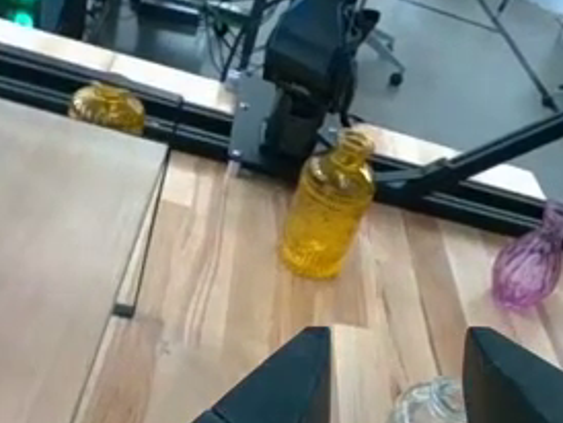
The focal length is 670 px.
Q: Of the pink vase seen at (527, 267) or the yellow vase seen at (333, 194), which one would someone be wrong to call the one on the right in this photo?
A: the yellow vase
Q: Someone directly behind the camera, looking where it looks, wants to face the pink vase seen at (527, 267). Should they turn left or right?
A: right
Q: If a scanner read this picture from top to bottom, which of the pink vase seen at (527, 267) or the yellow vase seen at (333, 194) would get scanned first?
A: the yellow vase
